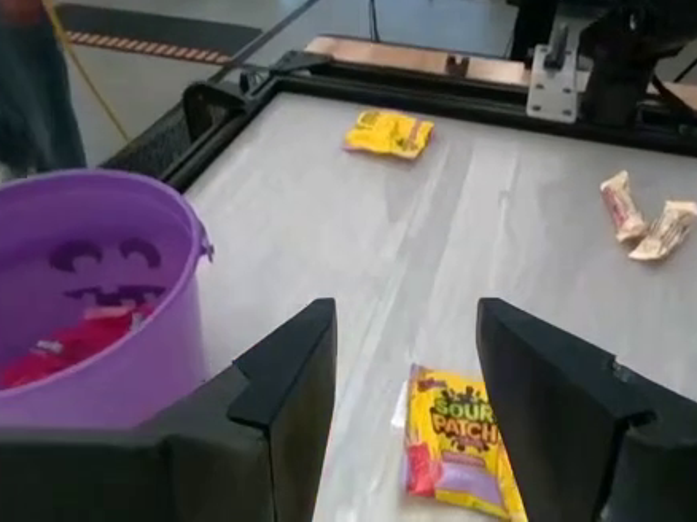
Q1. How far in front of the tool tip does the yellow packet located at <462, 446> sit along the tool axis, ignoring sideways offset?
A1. Something like 127 millimetres.

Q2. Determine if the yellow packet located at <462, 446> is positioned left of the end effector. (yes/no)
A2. No.

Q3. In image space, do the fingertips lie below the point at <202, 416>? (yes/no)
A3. No.

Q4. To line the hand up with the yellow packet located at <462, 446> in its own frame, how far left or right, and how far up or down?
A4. The gripper should go 43 millimetres to the right and 144 millimetres down.

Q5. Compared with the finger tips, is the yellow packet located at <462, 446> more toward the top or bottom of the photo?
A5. The yellow packet located at <462, 446> is nearer the bottom of the photo than the finger tips.

